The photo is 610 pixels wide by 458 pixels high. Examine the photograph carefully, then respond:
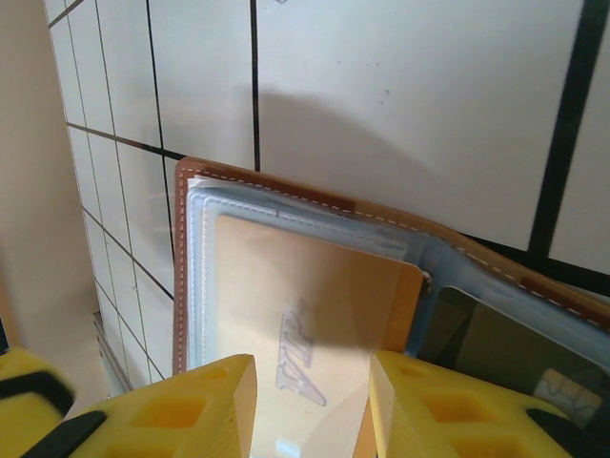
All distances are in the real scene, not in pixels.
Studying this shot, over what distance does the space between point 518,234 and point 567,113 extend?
0.02 metres

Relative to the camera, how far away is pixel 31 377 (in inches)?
5.07

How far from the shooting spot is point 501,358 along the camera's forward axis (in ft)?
0.24

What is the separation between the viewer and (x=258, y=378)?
0.12m

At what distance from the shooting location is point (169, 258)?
9.70 inches

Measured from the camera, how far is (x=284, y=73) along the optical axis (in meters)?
0.12

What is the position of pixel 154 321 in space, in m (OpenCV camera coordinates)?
(-0.123, 0.072, 0.308)

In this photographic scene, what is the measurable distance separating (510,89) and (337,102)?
46 millimetres

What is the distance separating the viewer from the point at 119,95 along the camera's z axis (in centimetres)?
25.9

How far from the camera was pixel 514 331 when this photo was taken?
0.07 meters

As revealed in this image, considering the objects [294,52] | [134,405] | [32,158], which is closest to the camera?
[134,405]

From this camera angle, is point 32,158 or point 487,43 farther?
point 32,158

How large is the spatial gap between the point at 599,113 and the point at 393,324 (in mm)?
56

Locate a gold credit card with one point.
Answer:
(305, 316)

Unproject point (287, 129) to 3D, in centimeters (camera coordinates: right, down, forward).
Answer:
(-0.6, -3.4, 12.5)

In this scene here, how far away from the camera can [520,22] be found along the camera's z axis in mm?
67

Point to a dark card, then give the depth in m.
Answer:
[496, 354], 0.073 m

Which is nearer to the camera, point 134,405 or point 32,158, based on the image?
point 134,405
